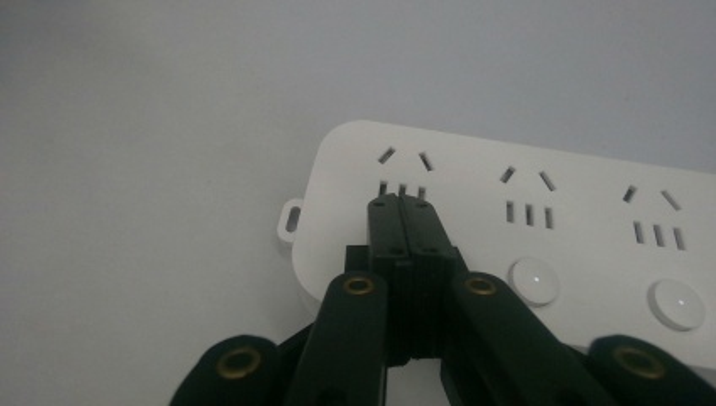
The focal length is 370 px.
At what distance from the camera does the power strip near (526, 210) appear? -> 12.2 centimetres
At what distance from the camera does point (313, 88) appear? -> 18.0 centimetres
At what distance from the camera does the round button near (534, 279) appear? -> 10.8 centimetres
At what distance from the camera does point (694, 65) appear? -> 20.2 centimetres
